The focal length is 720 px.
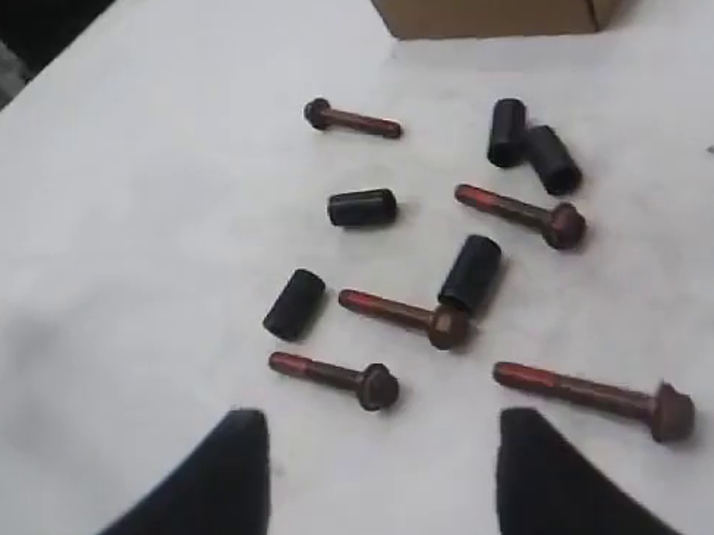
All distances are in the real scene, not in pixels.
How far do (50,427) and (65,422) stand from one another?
1.0 cm

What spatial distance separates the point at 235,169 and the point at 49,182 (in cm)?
20.8

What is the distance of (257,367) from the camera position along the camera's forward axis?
35.6 centimetres

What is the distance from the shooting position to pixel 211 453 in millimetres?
98

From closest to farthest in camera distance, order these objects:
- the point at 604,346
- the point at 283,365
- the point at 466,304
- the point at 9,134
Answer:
the point at 604,346 → the point at 466,304 → the point at 283,365 → the point at 9,134

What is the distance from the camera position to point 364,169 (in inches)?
16.25

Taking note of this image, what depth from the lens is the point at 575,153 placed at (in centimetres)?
34.2

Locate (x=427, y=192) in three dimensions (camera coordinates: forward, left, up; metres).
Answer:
(0.375, -0.037, 0.039)

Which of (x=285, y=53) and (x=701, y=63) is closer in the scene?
(x=701, y=63)

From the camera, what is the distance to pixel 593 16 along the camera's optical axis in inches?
15.16

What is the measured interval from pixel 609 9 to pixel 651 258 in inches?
6.91

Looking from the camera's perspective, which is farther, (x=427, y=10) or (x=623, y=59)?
(x=427, y=10)

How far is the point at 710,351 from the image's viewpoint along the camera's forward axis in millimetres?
254

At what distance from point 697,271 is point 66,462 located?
0.316 meters

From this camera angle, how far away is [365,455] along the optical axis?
296 millimetres

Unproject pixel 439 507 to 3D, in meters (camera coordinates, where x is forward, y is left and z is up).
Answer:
(0.267, -0.031, -0.089)

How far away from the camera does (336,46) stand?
0.517m

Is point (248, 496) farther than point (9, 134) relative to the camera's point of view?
No

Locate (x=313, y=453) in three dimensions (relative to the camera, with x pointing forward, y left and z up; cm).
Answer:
(30.9, 1.9, -8.0)

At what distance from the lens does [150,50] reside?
0.675 m

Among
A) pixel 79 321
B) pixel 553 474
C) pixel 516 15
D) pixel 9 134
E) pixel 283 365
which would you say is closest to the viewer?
pixel 553 474

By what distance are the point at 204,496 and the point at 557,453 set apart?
47 mm

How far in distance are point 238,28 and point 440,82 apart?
0.842 ft
